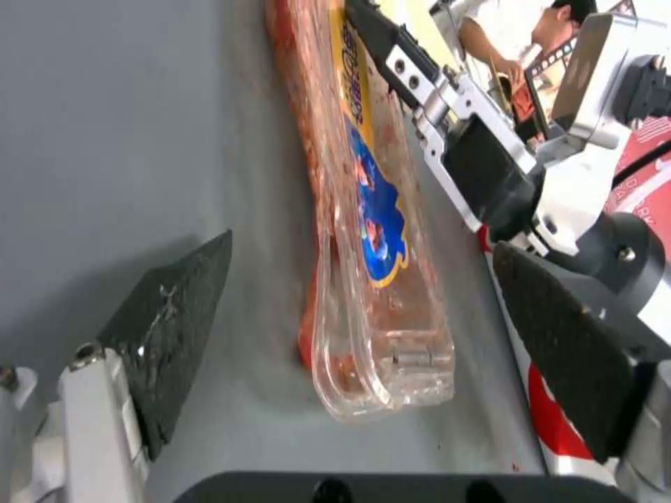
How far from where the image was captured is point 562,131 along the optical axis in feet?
0.576

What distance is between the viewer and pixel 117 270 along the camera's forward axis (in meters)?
0.103

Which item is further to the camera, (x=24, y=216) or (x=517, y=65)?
(x=517, y=65)

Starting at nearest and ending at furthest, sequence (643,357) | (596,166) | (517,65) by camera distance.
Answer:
(643,357), (596,166), (517,65)

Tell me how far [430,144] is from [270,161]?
82 mm

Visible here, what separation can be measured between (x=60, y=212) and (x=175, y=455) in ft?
0.206

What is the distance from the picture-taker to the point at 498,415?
12.26 inches

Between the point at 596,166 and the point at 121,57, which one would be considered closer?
the point at 121,57

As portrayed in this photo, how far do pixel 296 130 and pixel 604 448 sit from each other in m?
0.169

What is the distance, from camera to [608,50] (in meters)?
0.151

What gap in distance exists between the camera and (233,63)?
170mm

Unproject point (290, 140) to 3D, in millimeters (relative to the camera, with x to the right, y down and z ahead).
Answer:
(-25, -47, 188)

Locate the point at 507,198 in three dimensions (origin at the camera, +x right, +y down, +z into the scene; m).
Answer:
(0.080, -0.019, 0.158)

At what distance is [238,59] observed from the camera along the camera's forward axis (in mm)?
174

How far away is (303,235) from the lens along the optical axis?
17.4 cm

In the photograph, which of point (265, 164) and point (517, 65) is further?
point (517, 65)

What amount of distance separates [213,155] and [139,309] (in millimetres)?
74

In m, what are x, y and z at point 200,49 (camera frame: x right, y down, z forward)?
(-0.062, -0.070, 0.155)

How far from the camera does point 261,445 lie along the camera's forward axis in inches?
4.88

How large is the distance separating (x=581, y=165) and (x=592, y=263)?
0.142 feet

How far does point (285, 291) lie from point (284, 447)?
0.162ft

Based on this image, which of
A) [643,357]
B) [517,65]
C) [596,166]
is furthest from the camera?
[517,65]

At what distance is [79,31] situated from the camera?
0.114m
